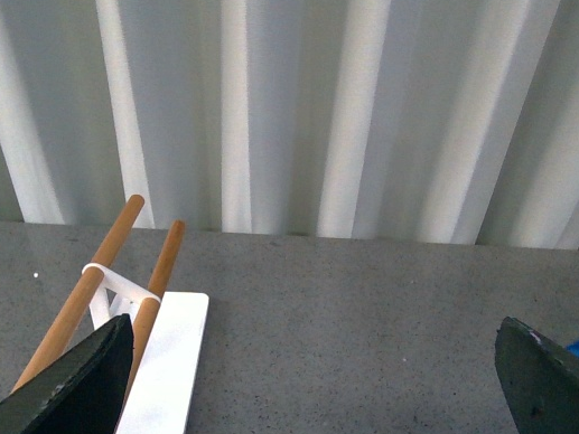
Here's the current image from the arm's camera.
The distance between the lens and the board at pixel (152, 402) is 39 cm.
From pixel (158, 199) to the board at pixel (152, 402) it is 32 cm.
The z-distance from the camera to pixel (56, 211) is 64 cm.
Depth comparison of pixel (308, 147) and pixel (164, 343): the farther is pixel (308, 147).
The camera sees pixel (561, 274) at a depth of 63 cm.
The distance of pixel (333, 288) from pixel (308, 147) is about 20 cm.
Between pixel (158, 199) and pixel (50, 298), the lens is nearest to pixel (50, 298).
From where the picture was taken, pixel (333, 288) is about 57 cm away.
